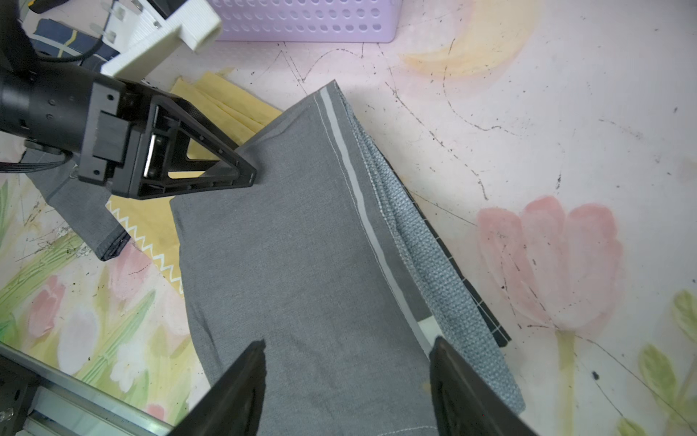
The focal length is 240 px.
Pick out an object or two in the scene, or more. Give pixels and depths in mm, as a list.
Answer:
- woven grey cloth (426,245): 188 mm
- flat pillowcase (301,245): 209 mm

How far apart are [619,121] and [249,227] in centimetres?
33.8

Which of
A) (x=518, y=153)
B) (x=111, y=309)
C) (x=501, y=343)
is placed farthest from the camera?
(x=111, y=309)

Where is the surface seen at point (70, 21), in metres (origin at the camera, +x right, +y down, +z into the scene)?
(-0.483, -0.315, 0.429)

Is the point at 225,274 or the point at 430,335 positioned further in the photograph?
the point at 225,274

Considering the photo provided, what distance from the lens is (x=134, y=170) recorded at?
0.17m

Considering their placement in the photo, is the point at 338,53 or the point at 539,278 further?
the point at 338,53

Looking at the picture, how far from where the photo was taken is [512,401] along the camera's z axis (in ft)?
0.55

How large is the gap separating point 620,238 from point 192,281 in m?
0.37

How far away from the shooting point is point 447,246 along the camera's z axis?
21.8cm

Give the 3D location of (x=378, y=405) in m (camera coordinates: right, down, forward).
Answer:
(0.025, 0.134, 0.184)

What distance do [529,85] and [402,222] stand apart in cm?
18.4

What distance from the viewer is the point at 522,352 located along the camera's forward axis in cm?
19.0

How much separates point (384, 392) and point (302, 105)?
234 millimetres

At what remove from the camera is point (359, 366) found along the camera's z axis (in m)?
0.19

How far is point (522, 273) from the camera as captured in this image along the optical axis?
20.2cm

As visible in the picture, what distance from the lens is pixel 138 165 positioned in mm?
165

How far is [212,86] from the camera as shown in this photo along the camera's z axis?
0.29 metres
